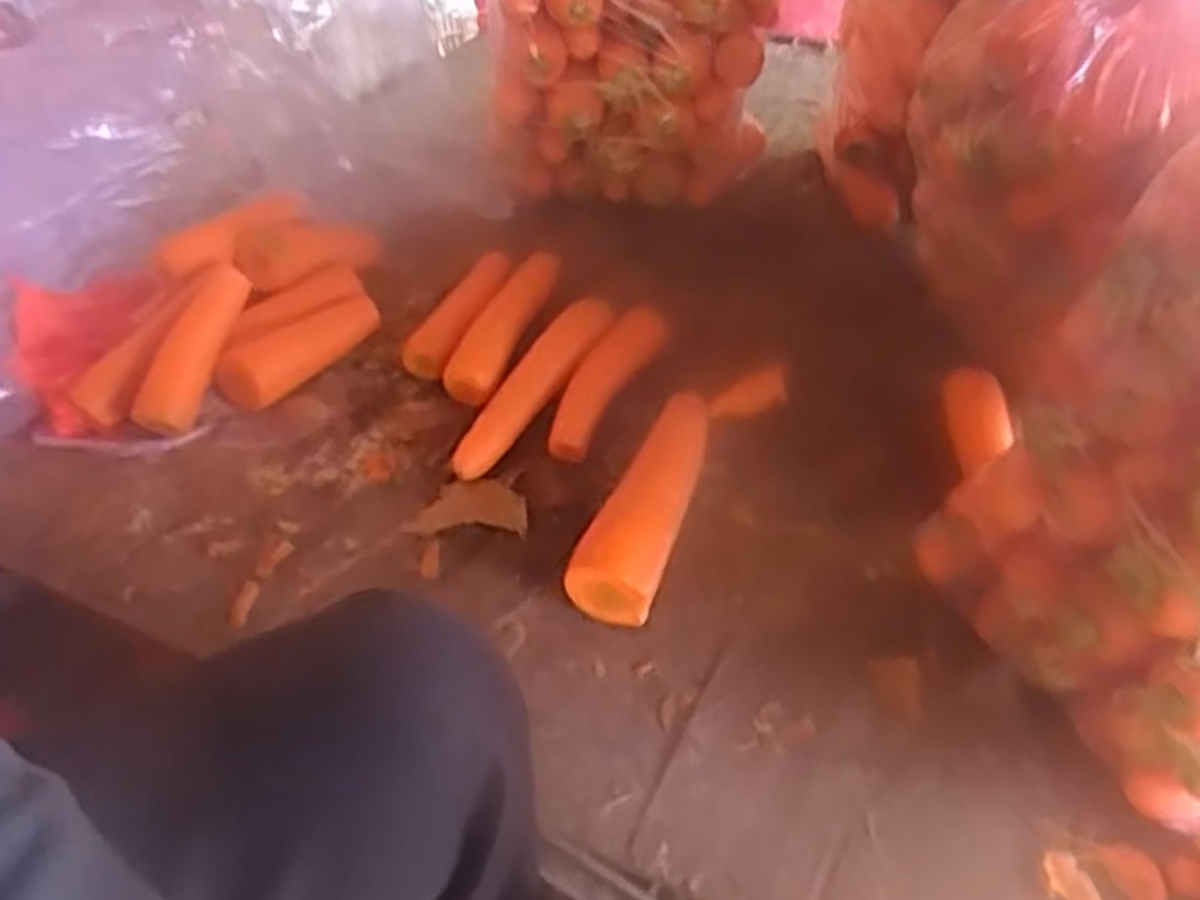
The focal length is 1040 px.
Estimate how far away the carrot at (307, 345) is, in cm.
79.2
